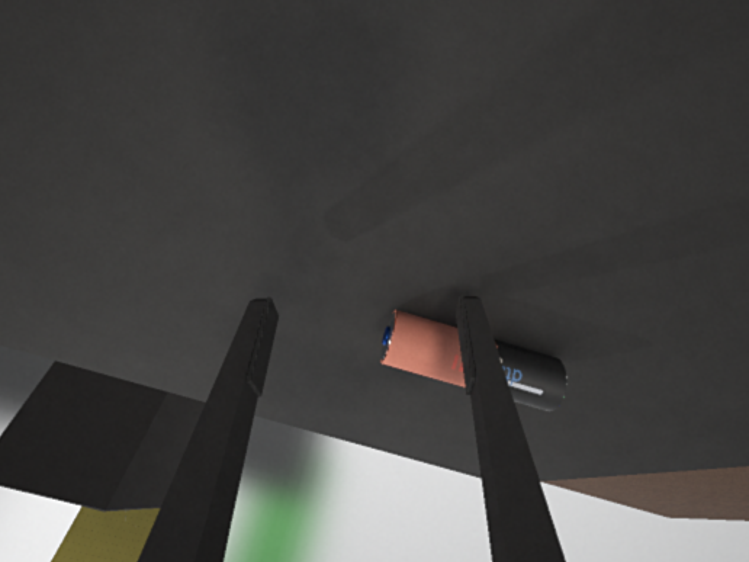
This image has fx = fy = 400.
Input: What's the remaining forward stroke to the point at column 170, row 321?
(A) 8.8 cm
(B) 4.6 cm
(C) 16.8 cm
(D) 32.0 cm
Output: (B)
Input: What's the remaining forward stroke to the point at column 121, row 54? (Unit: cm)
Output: 1.5 cm.
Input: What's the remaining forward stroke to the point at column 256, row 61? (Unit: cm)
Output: 0.8 cm.
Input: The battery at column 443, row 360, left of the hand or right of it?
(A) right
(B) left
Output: (A)
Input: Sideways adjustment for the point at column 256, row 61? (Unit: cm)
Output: Left 1.9 cm.
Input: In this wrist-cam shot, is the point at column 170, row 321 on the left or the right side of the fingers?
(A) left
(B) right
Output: (A)
